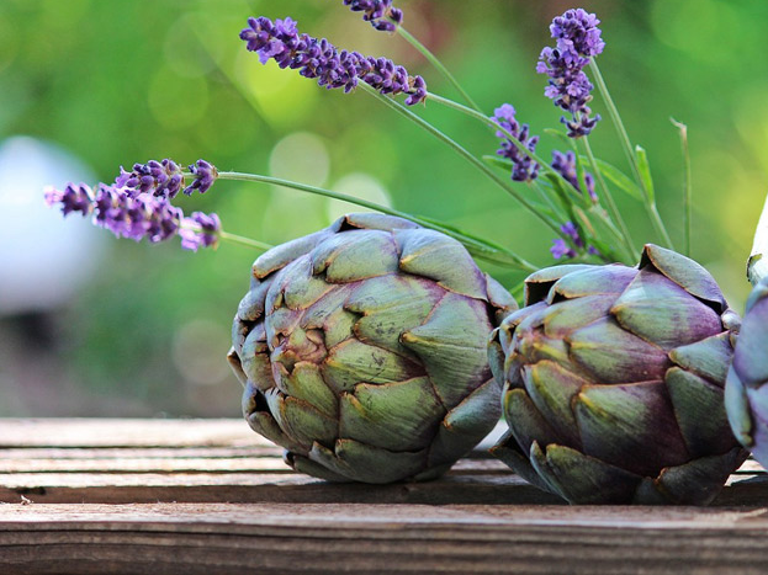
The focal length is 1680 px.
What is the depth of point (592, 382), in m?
0.463
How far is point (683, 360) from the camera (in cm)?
46.0
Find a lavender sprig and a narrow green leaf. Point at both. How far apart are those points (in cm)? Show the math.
Lavender sprig: pixel (328, 59), depth ≈ 51.5 cm
Narrow green leaf: pixel (688, 177), depth ≈ 55.9 cm
Offset across the image ≈ 11.9 cm
Depth offset = 55.9 − 51.5 = 4.4 cm
Distance = √(offset across the image² + depth offset²) = √(11.9² + 4.4²) = 12.7 cm
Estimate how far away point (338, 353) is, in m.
0.502
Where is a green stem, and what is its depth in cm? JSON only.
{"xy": [367, 205], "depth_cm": 54.5}
